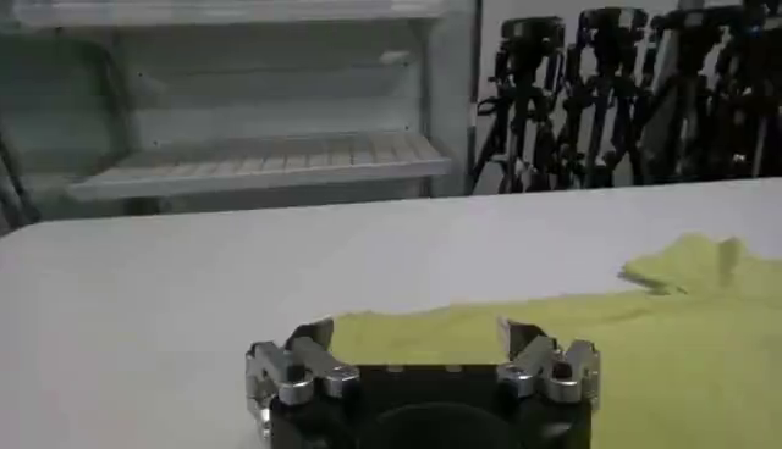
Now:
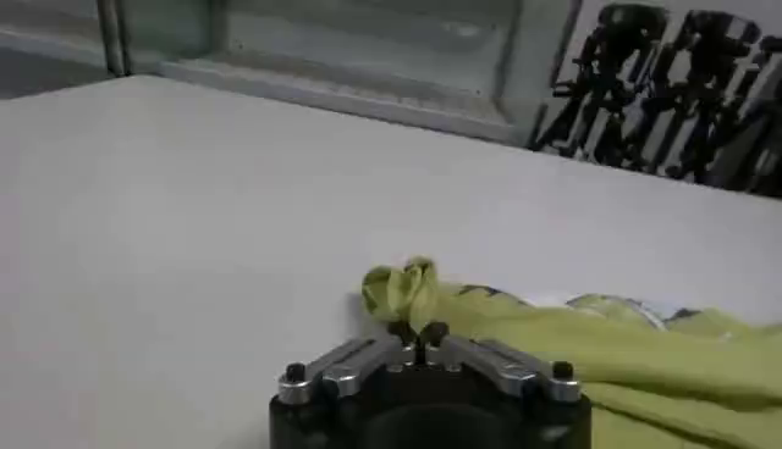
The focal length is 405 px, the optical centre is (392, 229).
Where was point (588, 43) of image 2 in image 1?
[498, 60]
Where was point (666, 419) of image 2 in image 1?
out of view
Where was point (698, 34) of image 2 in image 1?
[594, 30]
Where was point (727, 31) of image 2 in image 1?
[619, 21]
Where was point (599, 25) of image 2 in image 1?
[504, 40]
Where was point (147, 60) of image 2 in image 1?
[48, 187]
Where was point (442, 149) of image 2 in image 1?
[378, 224]
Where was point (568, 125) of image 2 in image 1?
[501, 139]
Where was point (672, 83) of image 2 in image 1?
[585, 79]
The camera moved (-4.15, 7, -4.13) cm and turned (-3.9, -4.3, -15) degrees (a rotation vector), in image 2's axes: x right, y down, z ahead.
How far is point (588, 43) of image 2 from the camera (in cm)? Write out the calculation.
Match in image 1: (498, 60)
Lens distortion: small
Without the rotation = (498, 60) rotated by (3.9, 4.3, 15) degrees = (581, 61)
Shift in y = 61 - 43 = 18 px
Pixels from centre = 61 - 229 = -168 px
Depth = (focal length * move down - pixels from centre * move ahead) / shift = (405 * 7 - (-168) * (-4.13)) / 18 = (2835 - 693.84) / 18 = 2141.16 / 18 = 119.0 cm
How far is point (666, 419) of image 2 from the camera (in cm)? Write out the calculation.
Match in image 1: out of view, so can't triangulate
Depth by eye: about 20.9 cm
